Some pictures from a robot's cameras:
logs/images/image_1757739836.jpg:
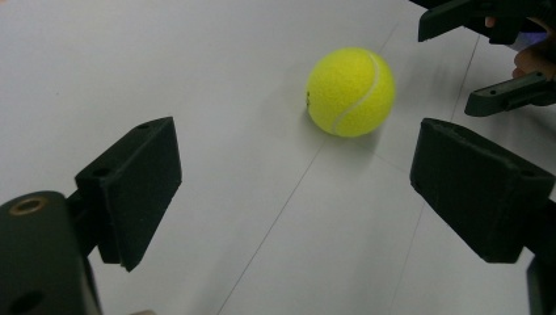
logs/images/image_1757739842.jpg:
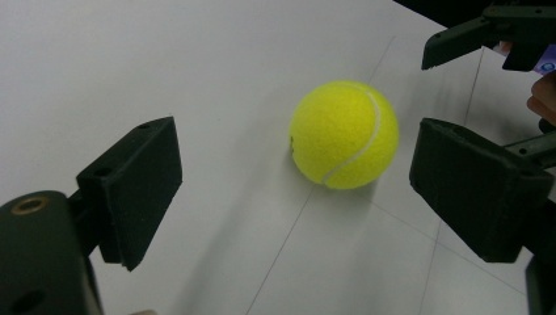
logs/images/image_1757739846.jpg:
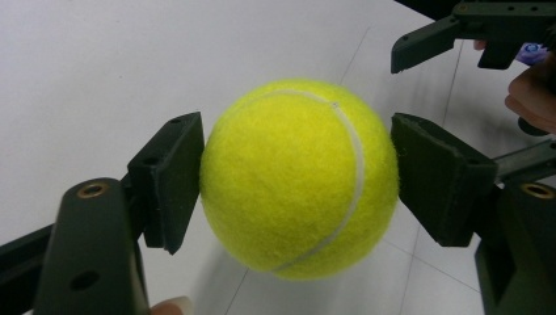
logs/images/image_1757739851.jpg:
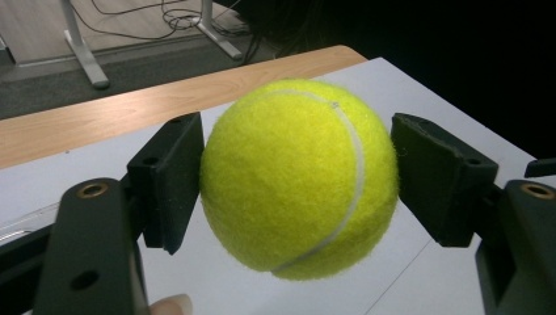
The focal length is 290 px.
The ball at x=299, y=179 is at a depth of 6.6 cm.
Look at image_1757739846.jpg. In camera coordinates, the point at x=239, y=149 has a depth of 7.3 cm.
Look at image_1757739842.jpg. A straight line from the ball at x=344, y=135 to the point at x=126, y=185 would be 10.8 cm long.
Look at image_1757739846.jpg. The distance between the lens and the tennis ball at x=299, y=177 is 6.9 cm.
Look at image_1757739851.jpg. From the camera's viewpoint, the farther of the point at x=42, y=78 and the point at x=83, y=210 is the point at x=42, y=78.
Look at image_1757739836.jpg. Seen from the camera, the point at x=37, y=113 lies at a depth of 20.0 cm.
